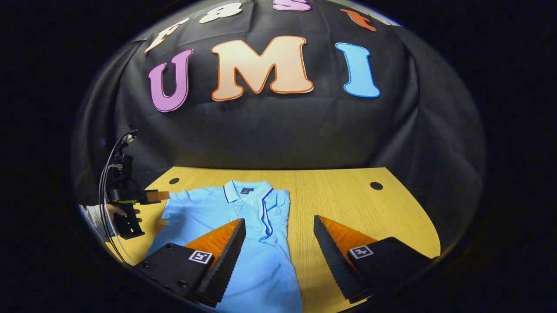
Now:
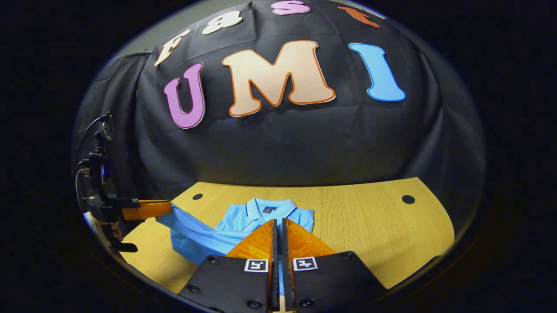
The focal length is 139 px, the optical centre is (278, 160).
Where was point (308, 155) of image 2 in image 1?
[283, 141]
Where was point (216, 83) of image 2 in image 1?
[202, 69]
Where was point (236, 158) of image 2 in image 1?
[214, 142]
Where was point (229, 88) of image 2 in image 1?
[214, 74]
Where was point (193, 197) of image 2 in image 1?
[169, 182]
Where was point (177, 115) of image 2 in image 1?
[158, 99]
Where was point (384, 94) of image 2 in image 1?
[359, 91]
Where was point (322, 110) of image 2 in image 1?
[299, 100]
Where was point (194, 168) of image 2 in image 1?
[170, 152]
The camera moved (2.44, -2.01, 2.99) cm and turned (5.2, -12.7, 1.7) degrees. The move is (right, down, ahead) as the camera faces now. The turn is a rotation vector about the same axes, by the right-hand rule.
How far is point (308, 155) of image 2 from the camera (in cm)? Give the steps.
Match in image 1: (283, 141)
Lens distortion: small
Without the rotation = (283, 141) rotated by (-5.2, 12.7, -1.7) degrees = (314, 153)
Shift in x = 314 - 308 = 6 px, too small to triangulate
Depth ≈ 48.1 cm
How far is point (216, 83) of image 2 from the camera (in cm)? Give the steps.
Match in image 1: (202, 69)
Lens distortion: too large to triangulate
Depth ≈ 40.5 cm
